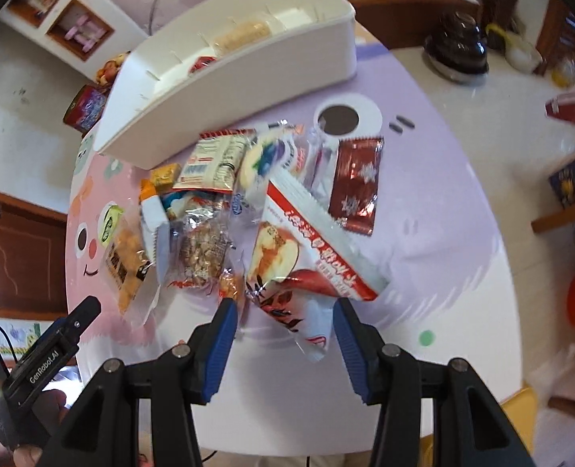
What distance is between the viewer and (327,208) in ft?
0.62

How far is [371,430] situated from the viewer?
0.480 ft

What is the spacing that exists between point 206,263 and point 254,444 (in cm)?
18.8

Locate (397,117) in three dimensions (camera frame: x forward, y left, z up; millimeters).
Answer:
(195, -104, 110)

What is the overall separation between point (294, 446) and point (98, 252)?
377mm

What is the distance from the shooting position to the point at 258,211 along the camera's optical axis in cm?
18.5

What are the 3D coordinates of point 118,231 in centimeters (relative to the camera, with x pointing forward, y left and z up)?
(22.5, 18.8, 0.3)

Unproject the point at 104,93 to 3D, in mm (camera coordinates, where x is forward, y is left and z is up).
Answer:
(865, 973, 762)

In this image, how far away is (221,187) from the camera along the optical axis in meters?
0.21

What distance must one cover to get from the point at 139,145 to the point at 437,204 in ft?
1.00

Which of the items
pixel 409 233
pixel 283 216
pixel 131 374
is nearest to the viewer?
pixel 131 374

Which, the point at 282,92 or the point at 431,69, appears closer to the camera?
the point at 282,92

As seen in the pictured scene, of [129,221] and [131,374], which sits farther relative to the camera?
[129,221]

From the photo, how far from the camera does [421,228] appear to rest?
0.17 metres

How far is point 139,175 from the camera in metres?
0.30

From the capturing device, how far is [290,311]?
14.6cm

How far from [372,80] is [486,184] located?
0.85 m

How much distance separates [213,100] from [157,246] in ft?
0.48

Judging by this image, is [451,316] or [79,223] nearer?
[451,316]

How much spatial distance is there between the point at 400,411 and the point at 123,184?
40.2 centimetres

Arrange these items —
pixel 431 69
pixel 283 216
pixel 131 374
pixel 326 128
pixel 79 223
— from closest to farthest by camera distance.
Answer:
pixel 131 374, pixel 283 216, pixel 326 128, pixel 79 223, pixel 431 69

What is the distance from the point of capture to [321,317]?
15.5cm

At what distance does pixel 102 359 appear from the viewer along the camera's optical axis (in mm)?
263
